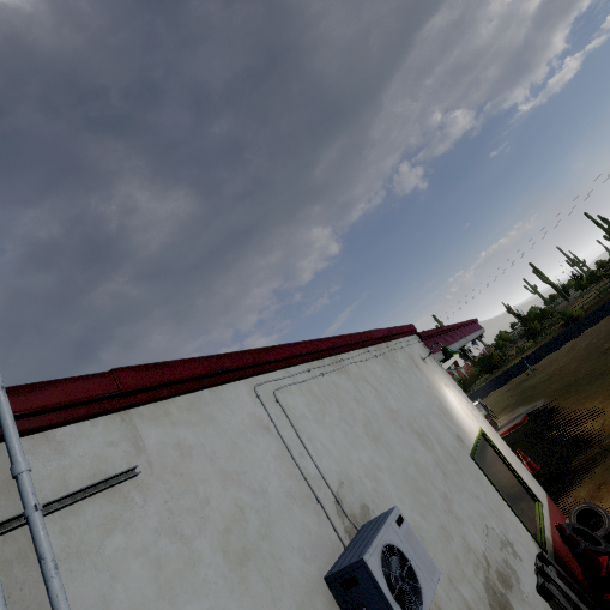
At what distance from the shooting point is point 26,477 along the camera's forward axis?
5.86 feet

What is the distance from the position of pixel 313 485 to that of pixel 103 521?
180 centimetres

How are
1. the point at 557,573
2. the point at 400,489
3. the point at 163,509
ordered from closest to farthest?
the point at 163,509
the point at 400,489
the point at 557,573

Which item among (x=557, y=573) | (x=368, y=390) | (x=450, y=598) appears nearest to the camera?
(x=450, y=598)

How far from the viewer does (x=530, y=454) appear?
45.1ft

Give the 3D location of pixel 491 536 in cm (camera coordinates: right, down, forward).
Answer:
(237, 295, 521)

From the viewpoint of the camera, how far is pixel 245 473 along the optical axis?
115 inches

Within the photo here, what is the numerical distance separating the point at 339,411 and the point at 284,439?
3.81 ft

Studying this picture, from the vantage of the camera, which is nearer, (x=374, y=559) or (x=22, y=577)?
(x=22, y=577)

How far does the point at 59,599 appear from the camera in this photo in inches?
63.7

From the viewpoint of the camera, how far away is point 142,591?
6.46ft

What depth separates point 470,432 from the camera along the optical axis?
7.45m

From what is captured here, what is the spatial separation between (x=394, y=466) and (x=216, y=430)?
2.51 m

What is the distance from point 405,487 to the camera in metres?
4.46

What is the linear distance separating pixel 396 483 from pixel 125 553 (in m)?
3.10

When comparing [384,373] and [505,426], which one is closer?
[384,373]

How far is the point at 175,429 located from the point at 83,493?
2.41 feet

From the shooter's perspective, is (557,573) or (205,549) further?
(557,573)

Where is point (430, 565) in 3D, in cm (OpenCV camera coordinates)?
(95, 199, 312)

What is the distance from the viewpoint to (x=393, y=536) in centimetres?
301

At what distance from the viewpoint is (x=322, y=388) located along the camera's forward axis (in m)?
4.57

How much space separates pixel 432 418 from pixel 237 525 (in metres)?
4.62

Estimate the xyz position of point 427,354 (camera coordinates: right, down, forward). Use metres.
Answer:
(2.78, 1.12, 9.03)
